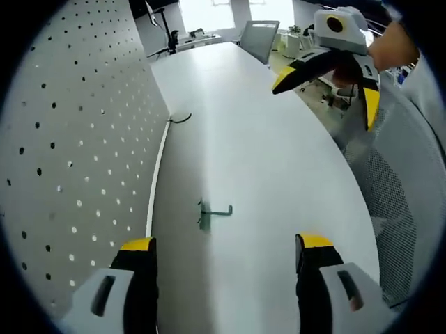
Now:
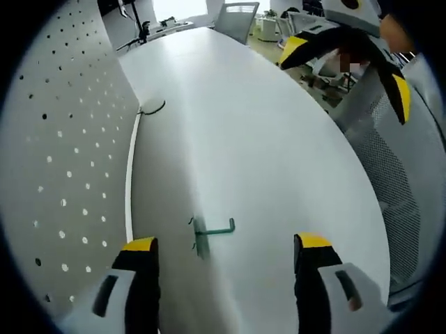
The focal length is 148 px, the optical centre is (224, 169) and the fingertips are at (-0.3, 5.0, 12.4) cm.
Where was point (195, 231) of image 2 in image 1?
[201, 211]
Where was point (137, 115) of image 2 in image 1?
[167, 122]
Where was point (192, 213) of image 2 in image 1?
[201, 197]
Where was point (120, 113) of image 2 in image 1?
[153, 119]
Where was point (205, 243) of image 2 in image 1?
[208, 220]
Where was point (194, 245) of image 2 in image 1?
[199, 220]
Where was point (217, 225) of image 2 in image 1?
[219, 209]
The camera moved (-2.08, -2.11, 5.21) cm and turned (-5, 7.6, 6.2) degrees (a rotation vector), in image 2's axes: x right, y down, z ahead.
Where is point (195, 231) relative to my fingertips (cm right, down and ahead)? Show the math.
Match in image 1: (201, 211)
Lens distortion: too large to triangulate
Depth by eye ≈ 14.2 cm
Right of the camera ≈ -3.1 cm
Down from the camera ≈ 6.5 cm
Offset = (right, down, depth) - fingertips = (-3.1, 6.5, 14.2) - (-0.3, 5.0, 12.4) = (-2.8, 1.5, 1.8) cm
If I closed now, would that point be between the fingertips? no
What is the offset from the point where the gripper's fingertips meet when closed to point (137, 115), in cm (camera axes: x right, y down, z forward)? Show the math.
Match in image 1: (167, 122)
Lens distortion: too large to triangulate
Depth by eye ≈ 24.1 cm
Right of the camera ≈ -17.3 cm
Down from the camera ≈ -10.9 cm
Offset = (right, down, depth) - fingertips = (-17.3, -10.9, 24.1) - (-0.3, 5.0, 12.4) = (-17.0, -15.9, 11.7) cm
If I closed now, would that point be between the fingertips? no
